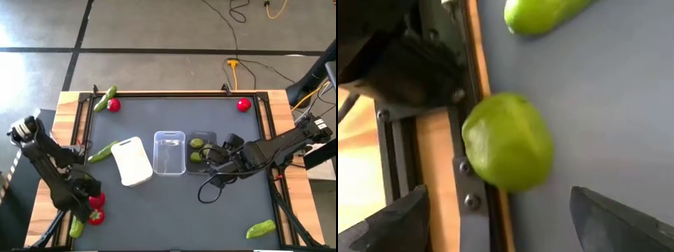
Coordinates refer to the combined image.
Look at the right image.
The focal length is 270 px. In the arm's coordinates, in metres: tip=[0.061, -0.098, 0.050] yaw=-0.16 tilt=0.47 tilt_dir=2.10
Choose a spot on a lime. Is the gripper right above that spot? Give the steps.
Lime: pixel (508, 142)
Where the gripper would land: (515, 188)
Error right in the picture ~ -0.003 m
Error up in the picture ~ 0.024 m
Picture right, in the arm's axes = (cos(yaw), sin(yaw)) = (cos(-0.16), sin(-0.16)) = (0.987, -0.159)
Picture up, in the arm's axes = (-sin(yaw), cos(yaw)) = (0.159, 0.987)
Move = error right * picture right + error up * picture up = -0.003 * (0.987, -0.159) + 0.024 * (0.159, 0.987) = (0.001, 0.024) m
Target = tip + move = (0.061, -0.098) + (0.001, 0.024) = (0.062, -0.074) m
Distance to move = sqrt(0.001**2 + 0.024**2) = 0.024 m
Lined up (within 0.02 m)? 0.024 >= 0.02, so no
